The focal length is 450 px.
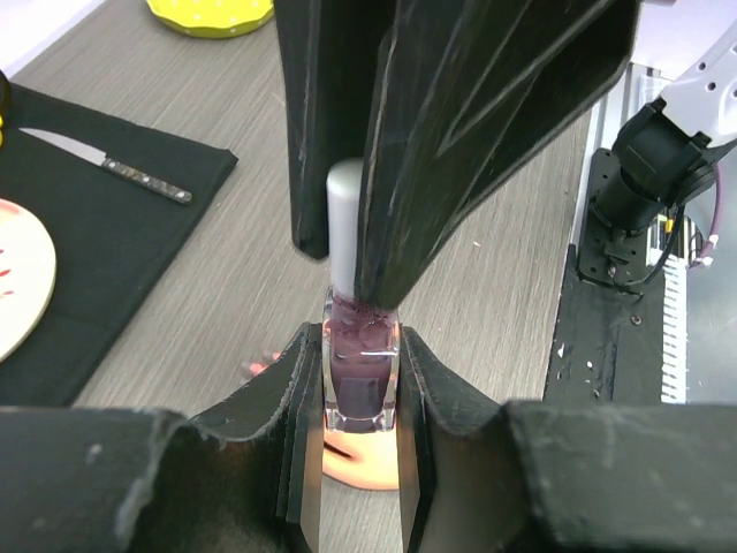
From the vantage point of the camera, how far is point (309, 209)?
101mm

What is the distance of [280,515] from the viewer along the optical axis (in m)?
0.064

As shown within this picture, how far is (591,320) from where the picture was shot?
449 mm

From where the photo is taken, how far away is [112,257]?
0.432m

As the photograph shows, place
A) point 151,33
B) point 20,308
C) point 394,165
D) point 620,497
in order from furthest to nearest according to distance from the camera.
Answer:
point 151,33 → point 20,308 → point 394,165 → point 620,497

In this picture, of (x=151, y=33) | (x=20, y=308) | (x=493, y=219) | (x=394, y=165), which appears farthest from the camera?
(x=151, y=33)

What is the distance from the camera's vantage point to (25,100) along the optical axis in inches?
20.67

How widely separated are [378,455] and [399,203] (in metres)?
0.298

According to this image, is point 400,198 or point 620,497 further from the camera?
point 400,198

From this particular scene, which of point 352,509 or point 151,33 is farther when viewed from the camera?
point 151,33

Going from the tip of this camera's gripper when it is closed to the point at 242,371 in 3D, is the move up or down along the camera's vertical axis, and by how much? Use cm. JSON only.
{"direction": "down", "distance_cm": 6.3}

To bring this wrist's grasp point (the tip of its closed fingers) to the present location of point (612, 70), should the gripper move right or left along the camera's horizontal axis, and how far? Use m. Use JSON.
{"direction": "right", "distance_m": 0.056}

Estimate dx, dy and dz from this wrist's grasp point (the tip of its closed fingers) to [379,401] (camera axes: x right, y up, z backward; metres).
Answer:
(0.006, -0.014, 0.029)

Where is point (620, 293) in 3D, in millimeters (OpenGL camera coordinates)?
(260, -15, -466)

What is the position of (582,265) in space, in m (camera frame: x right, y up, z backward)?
(0.224, 0.014, -0.473)

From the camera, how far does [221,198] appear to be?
48.7cm

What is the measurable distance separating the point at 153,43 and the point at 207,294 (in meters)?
0.400

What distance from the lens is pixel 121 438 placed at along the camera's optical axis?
0.032 m

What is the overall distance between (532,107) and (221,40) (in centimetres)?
64.0

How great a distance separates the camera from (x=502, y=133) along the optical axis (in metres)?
0.100

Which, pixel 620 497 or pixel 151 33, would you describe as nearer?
pixel 620 497

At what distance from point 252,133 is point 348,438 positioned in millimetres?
373

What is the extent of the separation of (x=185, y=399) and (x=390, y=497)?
0.188 meters

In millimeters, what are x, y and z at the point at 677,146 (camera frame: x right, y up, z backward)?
(266, 114, -386)

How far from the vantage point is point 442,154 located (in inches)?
3.31

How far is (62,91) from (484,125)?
0.638 m

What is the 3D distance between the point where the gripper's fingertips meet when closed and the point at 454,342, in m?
0.294
